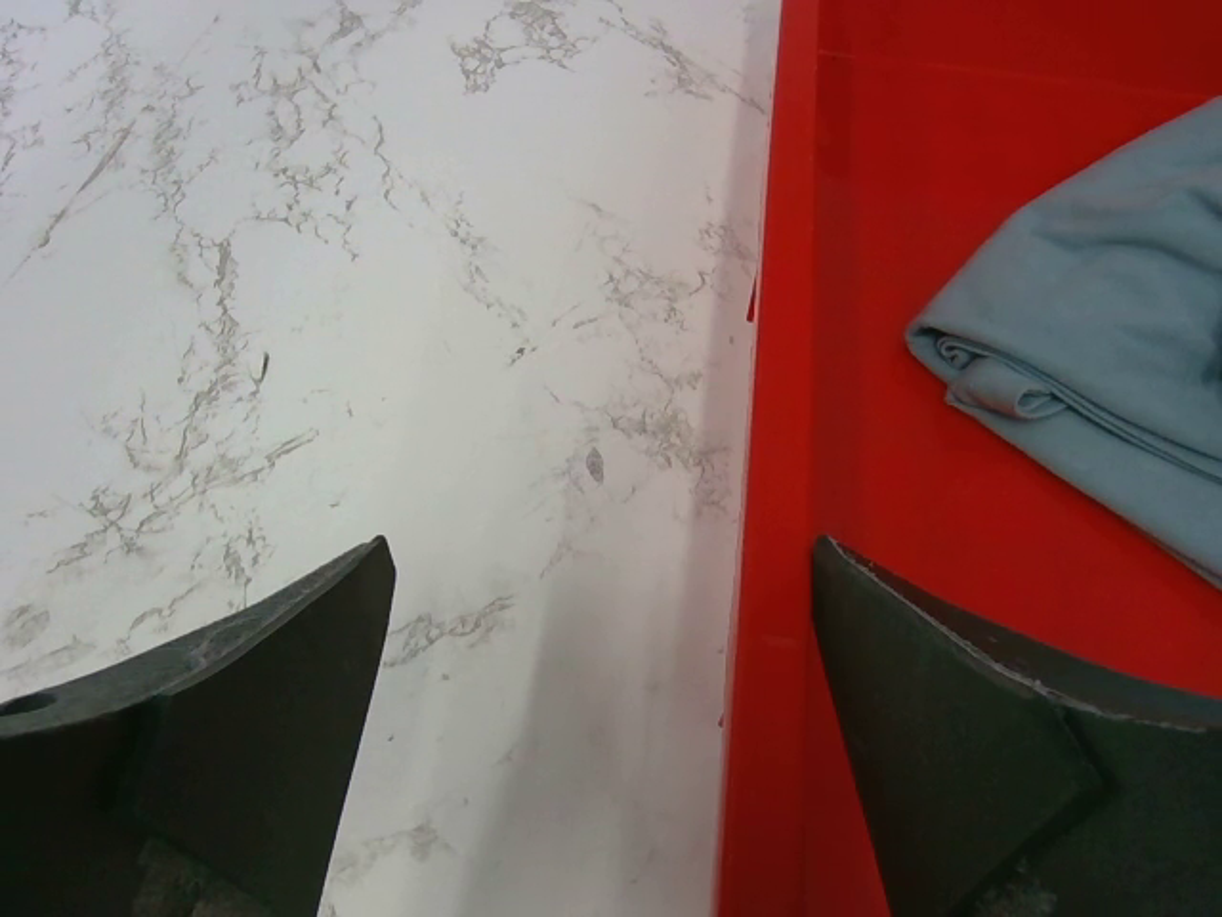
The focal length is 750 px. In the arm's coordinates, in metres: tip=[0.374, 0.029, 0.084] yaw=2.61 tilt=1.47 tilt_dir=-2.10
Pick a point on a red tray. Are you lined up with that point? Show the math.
Red tray: pixel (930, 113)
Going straight down, the gripper lands at: (591, 684)
Gap right in the image ~ 0.159 m
Gap up in the image ~ 0.270 m
Image right, in the arm's axes = (cos(yaw), sin(yaw)) = (cos(2.61), sin(2.61)) = (-0.862, 0.507)
Image up, in the arm's axes = (-sin(yaw), cos(yaw)) = (-0.507, -0.862)
Move = gap right * image right + gap up * image up = 0.159 * (-0.862, 0.507) + 0.270 * (-0.507, -0.862) = (-0.274, -0.152) m
Goal = tip + move = (0.374, 0.029) + (-0.274, -0.152) = (0.100, -0.123) m
Distance to move = sqrt((-0.274)**2 + (-0.152)**2) = 0.313 m
Lined up (within 0.02 m)? 0.313 >= 0.02, so no
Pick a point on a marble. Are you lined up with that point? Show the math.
Marble: pixel (358, 268)
Going straight down, the gripper lands at: (591, 684)
Gap right in the image ~ -0.095 m
Gap up in the image ~ 0.163 m
Image right, in the arm's axes = (cos(yaw), sin(yaw)) = (cos(2.61), sin(2.61)) = (-0.862, 0.507)
Image up, in the arm's axes = (-sin(yaw), cos(yaw)) = (-0.507, -0.862)
Move = gap right * image right + gap up * image up = -0.095 * (-0.862, 0.507) + 0.163 * (-0.507, -0.862) = (-0.001, -0.189) m
Goal = tip + move = (0.374, 0.029) + (-0.001, -0.189) = (0.373, -0.160) m
Distance to move = sqrt((-0.001)**2 + (-0.189)**2) = 0.189 m
Lined up (within 0.02 m)? 0.189 >= 0.02, so no
